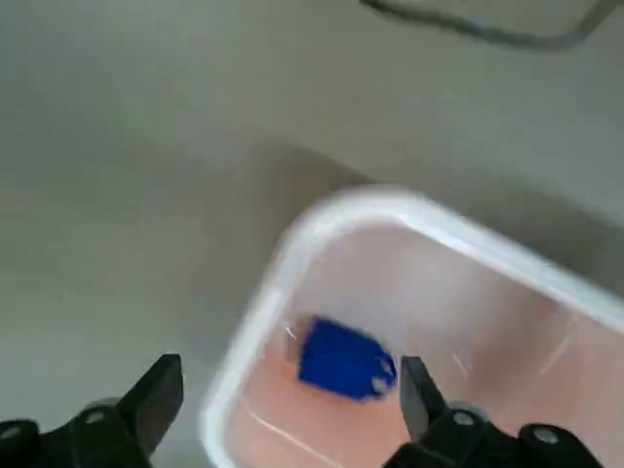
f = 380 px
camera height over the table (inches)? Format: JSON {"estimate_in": 13.4}
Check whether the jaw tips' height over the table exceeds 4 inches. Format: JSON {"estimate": true}
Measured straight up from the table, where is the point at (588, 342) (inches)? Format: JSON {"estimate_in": 0.8}
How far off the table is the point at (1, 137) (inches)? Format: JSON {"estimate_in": 0.0}
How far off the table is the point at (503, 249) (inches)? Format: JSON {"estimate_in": 5.0}
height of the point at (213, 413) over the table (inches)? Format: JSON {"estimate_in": 5.4}
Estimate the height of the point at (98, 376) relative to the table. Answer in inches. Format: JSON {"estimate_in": 0.0}
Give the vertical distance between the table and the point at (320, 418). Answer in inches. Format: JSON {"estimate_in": 0.7}
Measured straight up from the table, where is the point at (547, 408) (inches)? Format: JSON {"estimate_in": 0.9}
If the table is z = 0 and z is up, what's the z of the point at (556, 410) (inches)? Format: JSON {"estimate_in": 1.2}
